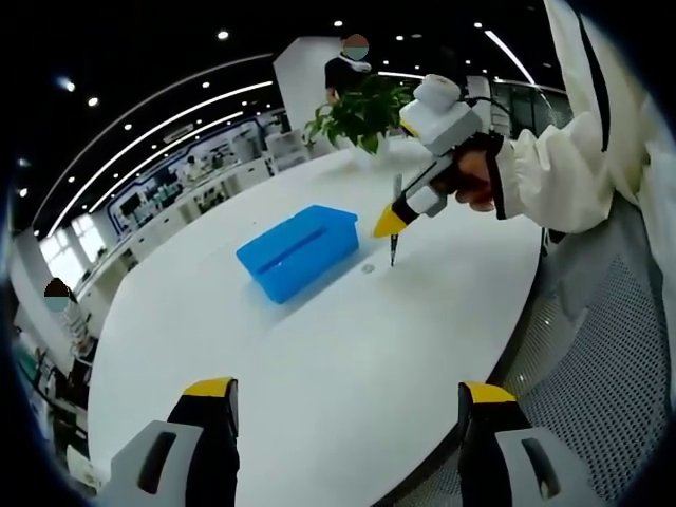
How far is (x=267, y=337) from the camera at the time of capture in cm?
24.6

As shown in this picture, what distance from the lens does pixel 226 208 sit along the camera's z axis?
0.782 m

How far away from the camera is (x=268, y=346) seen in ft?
0.773

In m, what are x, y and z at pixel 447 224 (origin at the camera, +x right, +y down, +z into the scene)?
(0.162, -0.085, 0.346)

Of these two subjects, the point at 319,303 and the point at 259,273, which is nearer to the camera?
the point at 319,303

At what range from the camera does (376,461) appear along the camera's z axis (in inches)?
5.01

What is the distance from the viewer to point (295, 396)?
184 mm

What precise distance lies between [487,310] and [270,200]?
688 millimetres

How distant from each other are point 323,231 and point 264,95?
5.604m

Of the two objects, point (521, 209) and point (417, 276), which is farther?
point (417, 276)

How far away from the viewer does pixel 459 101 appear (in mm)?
144

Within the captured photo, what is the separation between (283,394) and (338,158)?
3.396 ft

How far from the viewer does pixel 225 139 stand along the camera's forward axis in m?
4.039

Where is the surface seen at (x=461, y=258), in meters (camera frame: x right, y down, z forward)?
(0.150, -0.023, 0.279)

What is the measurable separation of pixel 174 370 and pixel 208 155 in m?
5.733

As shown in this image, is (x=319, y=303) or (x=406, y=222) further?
(x=319, y=303)

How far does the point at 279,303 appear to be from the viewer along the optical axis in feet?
0.931

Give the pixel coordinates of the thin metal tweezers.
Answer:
(393, 248)
